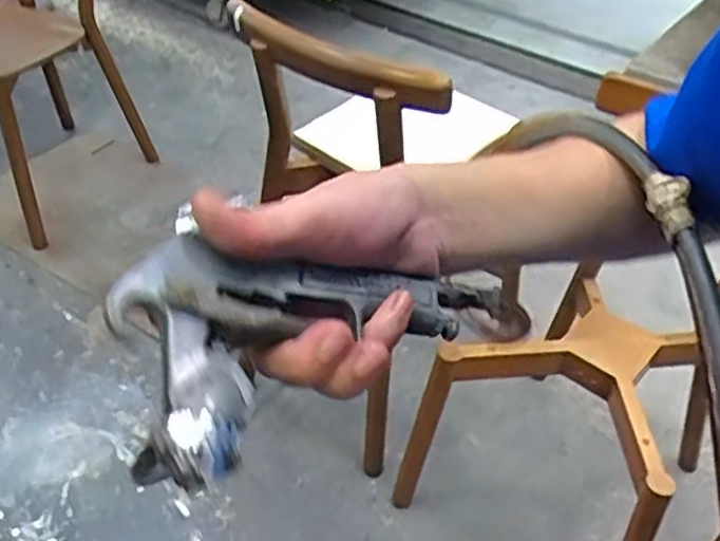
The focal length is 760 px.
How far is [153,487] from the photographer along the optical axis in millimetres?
1564

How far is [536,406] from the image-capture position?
185.0cm

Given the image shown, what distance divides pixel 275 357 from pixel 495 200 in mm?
169

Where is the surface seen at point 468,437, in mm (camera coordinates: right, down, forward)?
(244, 377, 1705)

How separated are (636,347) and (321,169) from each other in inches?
25.61

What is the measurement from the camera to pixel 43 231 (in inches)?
84.12

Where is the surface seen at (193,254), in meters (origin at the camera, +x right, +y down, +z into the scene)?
(-0.068, -0.007, 0.308)

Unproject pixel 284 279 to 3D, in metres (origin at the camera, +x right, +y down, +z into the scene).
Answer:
(-0.033, 0.004, 0.326)

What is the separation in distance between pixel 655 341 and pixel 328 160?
677 millimetres

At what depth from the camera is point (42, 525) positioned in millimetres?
1506

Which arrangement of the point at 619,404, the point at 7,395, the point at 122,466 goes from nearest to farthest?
the point at 619,404 → the point at 122,466 → the point at 7,395

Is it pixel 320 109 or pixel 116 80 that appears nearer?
pixel 320 109

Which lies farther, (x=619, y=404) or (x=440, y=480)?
(x=440, y=480)

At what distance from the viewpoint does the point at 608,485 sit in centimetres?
161.1

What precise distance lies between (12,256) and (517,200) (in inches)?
76.47

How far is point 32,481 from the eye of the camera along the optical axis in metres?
1.572

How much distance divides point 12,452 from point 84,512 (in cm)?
25.7

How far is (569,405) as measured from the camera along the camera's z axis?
1855mm

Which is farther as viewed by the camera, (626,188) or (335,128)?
(335,128)

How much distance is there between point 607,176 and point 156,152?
92.16 inches

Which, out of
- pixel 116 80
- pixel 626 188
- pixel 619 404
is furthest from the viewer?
pixel 116 80

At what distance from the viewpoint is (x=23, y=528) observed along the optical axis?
1498 mm

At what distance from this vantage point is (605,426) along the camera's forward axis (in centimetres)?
179.9
